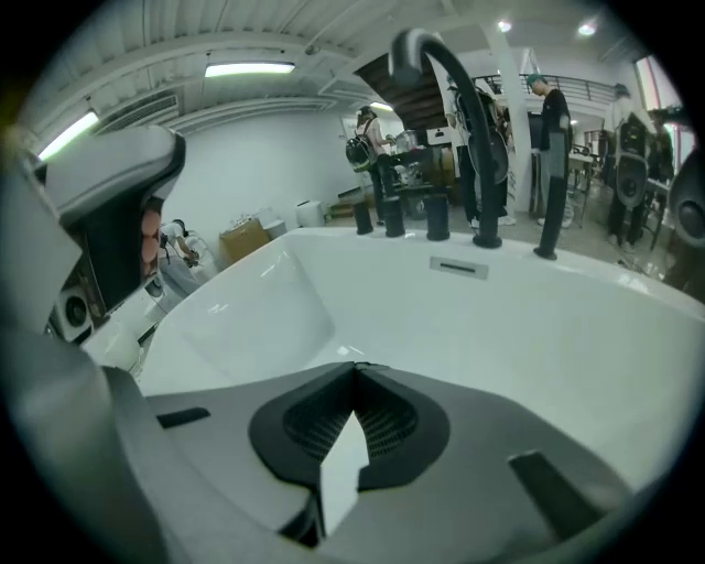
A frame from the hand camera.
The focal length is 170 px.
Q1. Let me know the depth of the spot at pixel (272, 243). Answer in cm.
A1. approx. 70 cm

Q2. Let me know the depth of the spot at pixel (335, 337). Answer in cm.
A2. approx. 79 cm

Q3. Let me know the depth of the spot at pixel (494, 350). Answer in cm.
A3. approx. 28 cm

